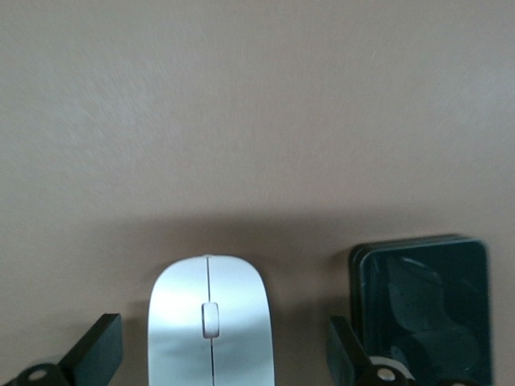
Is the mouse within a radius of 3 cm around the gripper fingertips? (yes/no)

yes

